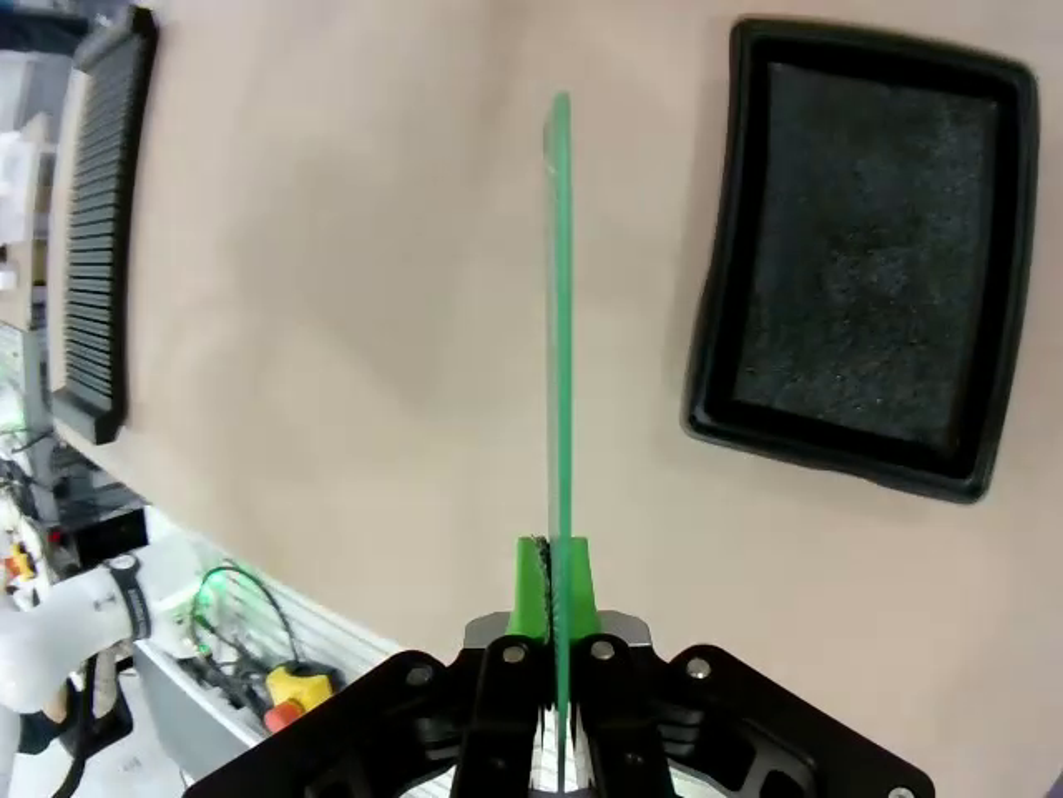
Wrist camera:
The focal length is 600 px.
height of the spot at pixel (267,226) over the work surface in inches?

Around 0.0 in.

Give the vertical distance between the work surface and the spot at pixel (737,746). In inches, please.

Around 7.8 in.

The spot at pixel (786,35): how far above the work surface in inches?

Around 1.1 in.

